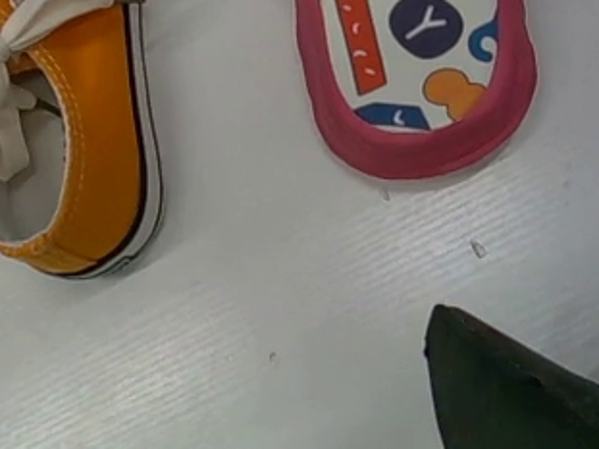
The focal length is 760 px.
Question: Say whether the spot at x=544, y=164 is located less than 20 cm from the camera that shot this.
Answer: No

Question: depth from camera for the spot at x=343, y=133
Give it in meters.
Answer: About 0.289 m from the camera.

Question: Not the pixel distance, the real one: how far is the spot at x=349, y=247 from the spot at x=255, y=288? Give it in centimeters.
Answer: ~4.2 cm

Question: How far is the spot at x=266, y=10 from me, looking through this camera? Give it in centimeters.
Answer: 33.0 cm from the camera.

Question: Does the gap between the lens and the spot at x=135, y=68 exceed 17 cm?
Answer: Yes

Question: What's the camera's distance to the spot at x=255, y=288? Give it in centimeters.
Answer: It's roughly 31.2 cm from the lens.

